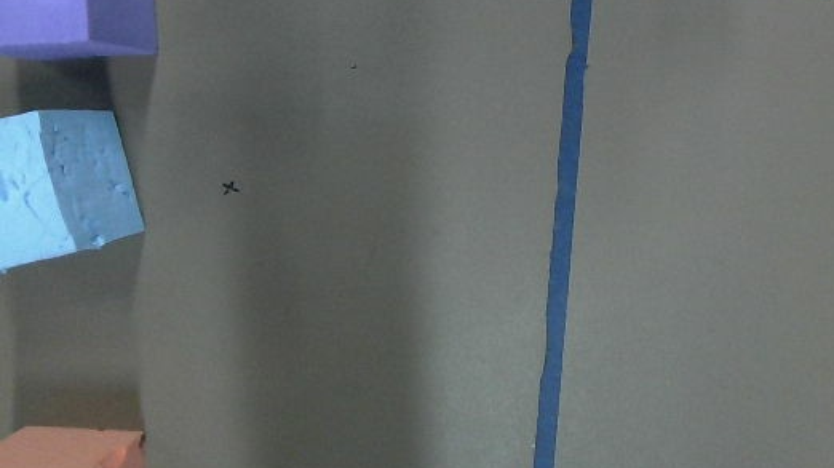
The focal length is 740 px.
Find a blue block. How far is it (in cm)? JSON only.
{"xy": [69, 202], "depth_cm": 31.3}
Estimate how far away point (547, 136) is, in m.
0.365
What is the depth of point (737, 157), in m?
0.366
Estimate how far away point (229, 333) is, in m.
0.365
